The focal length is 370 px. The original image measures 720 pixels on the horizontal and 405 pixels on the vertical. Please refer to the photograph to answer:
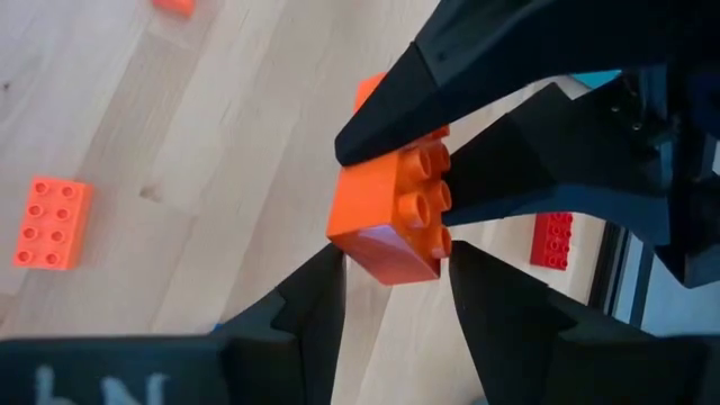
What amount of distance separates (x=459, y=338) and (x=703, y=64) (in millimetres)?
338

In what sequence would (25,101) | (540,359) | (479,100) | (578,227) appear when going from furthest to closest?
(578,227) > (25,101) > (479,100) > (540,359)

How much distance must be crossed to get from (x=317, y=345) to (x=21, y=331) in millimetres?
309

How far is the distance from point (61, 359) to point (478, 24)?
3.69 inches

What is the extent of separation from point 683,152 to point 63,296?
37.1 centimetres

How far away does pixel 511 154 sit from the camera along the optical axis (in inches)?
4.75

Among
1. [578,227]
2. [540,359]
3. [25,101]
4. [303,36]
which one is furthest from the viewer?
[578,227]

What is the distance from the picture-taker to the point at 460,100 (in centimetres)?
8.8

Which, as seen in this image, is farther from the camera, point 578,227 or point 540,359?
point 578,227

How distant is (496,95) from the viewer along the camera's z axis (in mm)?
86

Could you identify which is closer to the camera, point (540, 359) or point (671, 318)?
point (540, 359)

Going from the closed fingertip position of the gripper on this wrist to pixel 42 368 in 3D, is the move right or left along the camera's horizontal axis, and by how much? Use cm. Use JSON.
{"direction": "left", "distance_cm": 4.1}

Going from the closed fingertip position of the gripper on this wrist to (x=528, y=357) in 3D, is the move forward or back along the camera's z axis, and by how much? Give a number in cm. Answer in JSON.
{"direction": "back", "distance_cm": 4.2}

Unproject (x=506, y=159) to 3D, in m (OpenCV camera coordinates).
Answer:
(0.050, -0.014, 0.121)

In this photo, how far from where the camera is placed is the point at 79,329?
0.275 metres

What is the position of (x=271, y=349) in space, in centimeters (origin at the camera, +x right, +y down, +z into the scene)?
(-1.2, 2.0, 4.9)

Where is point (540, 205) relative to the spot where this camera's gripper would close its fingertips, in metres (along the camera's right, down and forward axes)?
(0.048, -0.017, 0.006)

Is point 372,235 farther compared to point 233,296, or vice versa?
point 233,296

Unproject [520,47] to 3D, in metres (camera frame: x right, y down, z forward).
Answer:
(0.035, -0.033, 0.078)

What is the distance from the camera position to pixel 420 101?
0.090m

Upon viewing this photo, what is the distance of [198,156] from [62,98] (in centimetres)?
10.8

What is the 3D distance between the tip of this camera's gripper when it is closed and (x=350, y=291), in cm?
24.2

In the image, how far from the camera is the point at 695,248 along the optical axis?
121 millimetres

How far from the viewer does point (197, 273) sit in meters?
0.302

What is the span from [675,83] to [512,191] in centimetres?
5.0

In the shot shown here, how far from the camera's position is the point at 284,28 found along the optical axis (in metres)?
0.338

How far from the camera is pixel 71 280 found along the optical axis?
27.5 cm
